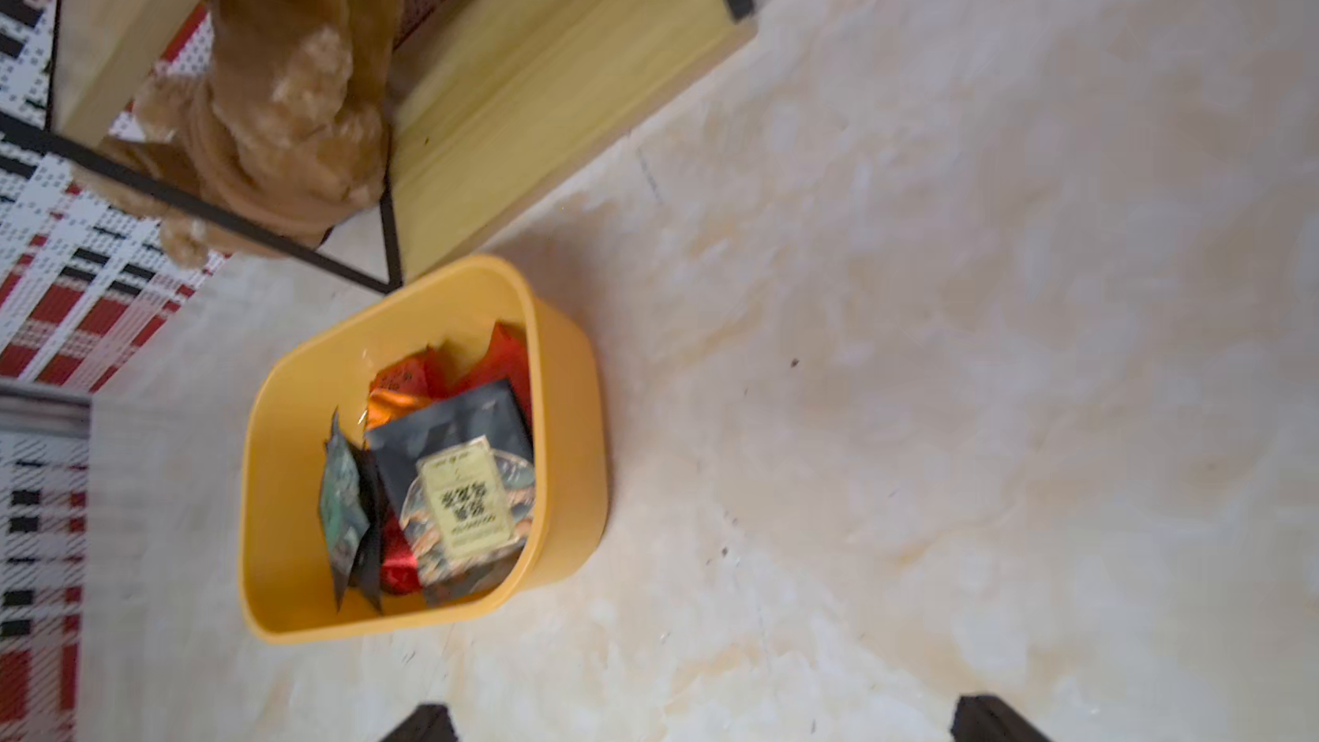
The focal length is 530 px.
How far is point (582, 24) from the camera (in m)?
0.34
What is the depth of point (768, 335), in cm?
26.5
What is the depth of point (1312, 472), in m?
0.17
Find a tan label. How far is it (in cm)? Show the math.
Location: (462, 482)
Edges: (450, 448), (485, 552)
Size in pixels = √((485 − 450)² + (552 − 448)²) = 110 px
Physical size ≈ 5.4 cm
Depth = focal length × physical size / size in pixels = 530 × 5.4 / 110 = 26.0 cm
